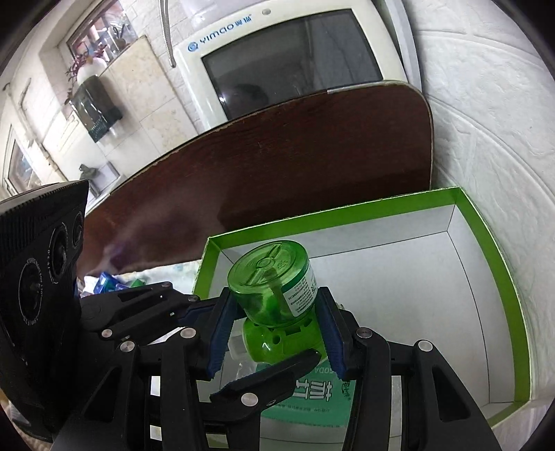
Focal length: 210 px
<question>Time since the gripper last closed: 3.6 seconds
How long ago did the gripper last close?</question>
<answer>The gripper last closed 3.6 seconds ago.</answer>
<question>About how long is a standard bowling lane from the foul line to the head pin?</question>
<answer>About 18 metres (60 feet)</answer>
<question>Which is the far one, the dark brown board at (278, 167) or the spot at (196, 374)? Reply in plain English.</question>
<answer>It would be the dark brown board at (278, 167).</answer>
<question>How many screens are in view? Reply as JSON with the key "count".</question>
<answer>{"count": 1}</answer>
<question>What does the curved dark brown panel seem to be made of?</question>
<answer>It seems to be made of polished wood.</answer>
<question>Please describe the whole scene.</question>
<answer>A black gripper holds a shiny green container over a white bin with a green rim. Behind the bin are a curved dark brown panel and a white monitor that is switched off. The walls around them are white, and some small items lie off to the left.</answer>
